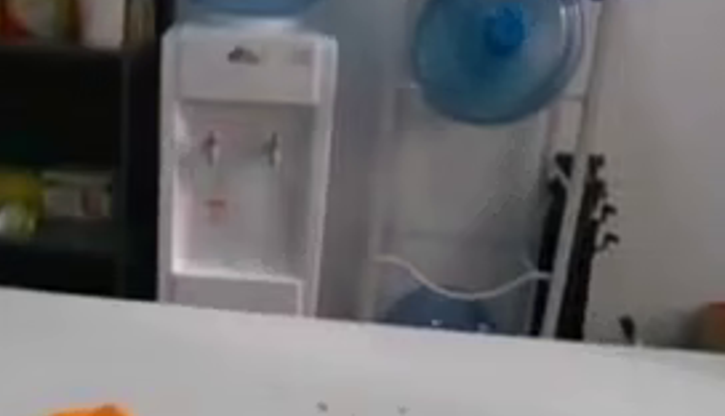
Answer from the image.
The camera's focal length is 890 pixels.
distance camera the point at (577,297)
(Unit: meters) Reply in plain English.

The depth of the point at (577,297) is 1.846 m.

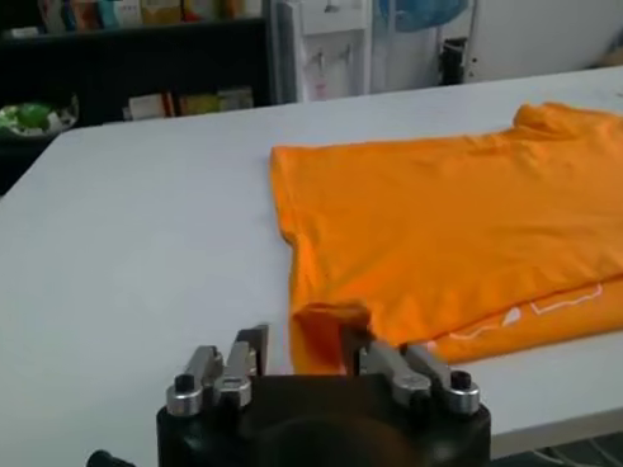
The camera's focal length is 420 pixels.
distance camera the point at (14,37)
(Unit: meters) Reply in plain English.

The depth of the point at (14,37) is 1.455 m.

